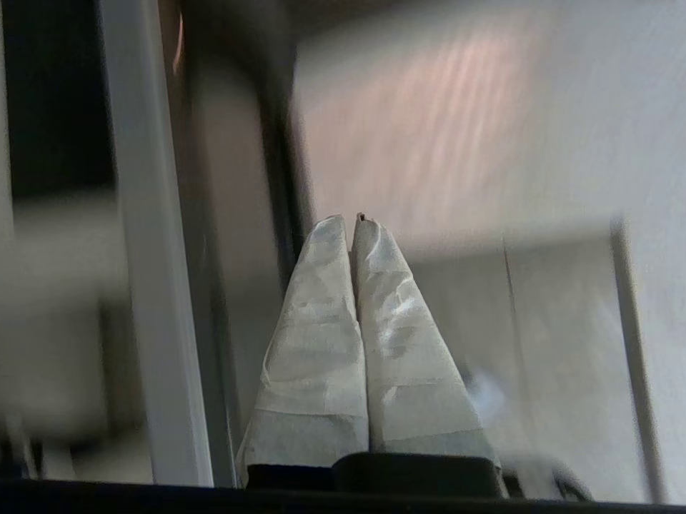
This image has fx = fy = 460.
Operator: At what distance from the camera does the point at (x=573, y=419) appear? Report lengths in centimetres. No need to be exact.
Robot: Approximately 45 cm.
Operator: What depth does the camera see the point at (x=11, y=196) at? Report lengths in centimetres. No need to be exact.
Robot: Approximately 57 cm.
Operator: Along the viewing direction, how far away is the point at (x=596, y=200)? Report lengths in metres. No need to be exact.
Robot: Approximately 0.43 m.
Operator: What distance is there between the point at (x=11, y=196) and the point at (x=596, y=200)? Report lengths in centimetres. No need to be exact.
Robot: Approximately 68 cm.
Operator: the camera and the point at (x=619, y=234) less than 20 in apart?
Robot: Yes.
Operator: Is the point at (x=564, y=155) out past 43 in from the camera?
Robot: No.
